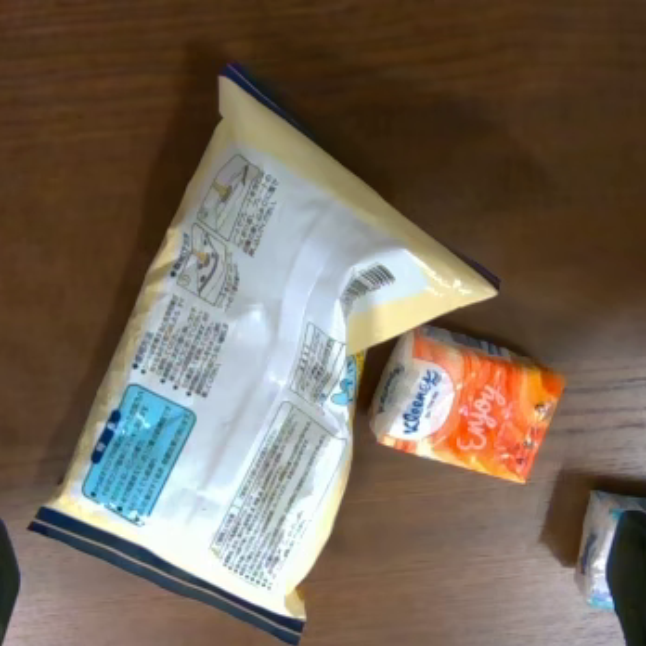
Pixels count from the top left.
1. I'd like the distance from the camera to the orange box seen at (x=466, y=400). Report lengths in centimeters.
26.4 centimeters
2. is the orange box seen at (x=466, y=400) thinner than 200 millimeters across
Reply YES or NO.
YES
